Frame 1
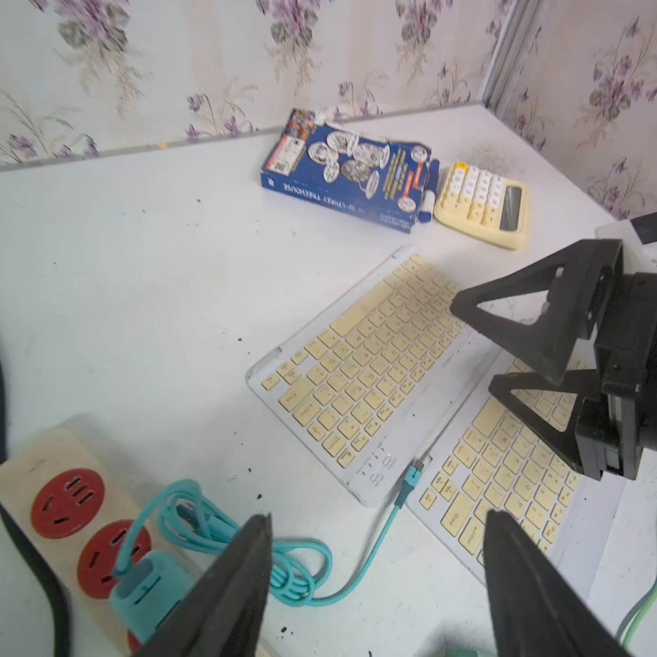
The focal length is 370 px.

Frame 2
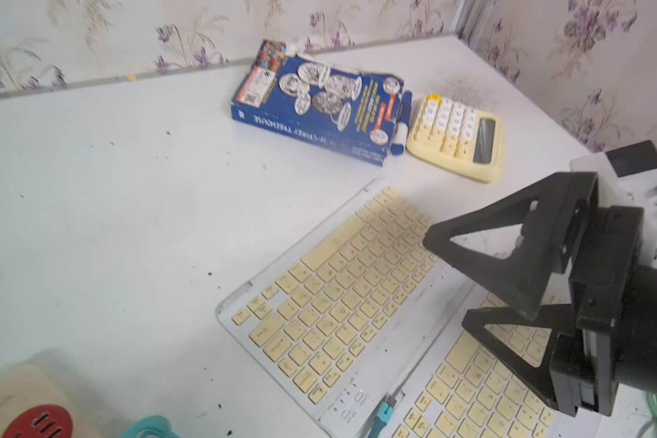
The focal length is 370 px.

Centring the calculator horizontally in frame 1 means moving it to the left.
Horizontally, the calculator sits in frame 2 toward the right.
